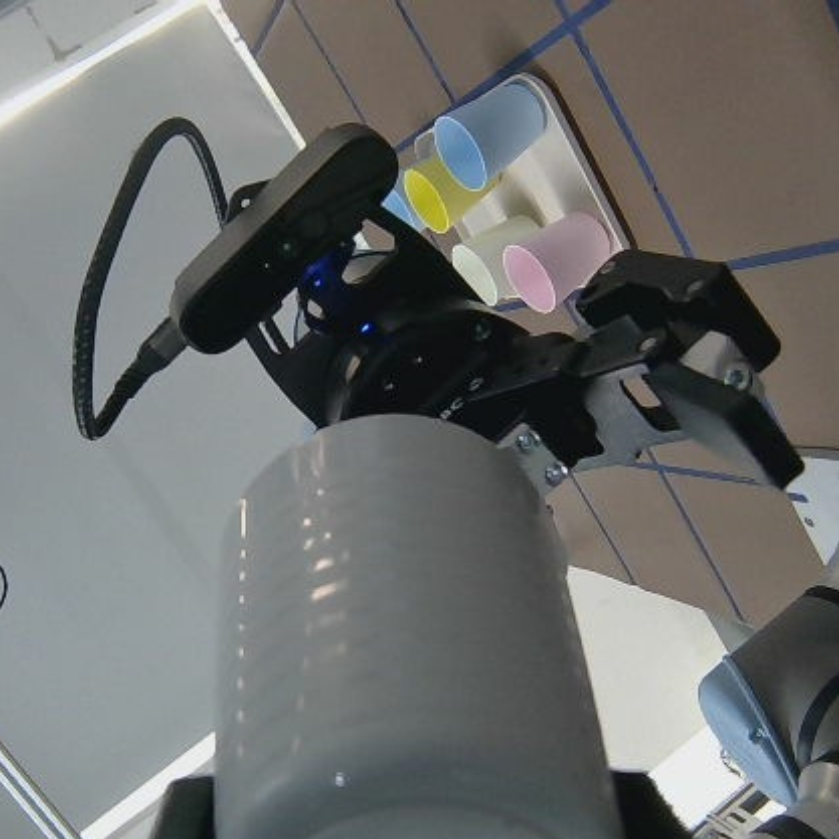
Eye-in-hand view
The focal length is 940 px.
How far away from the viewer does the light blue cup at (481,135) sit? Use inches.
about 33 inches
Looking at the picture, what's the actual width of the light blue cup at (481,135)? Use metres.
about 0.06 metres
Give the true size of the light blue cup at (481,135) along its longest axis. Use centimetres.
about 10 centimetres
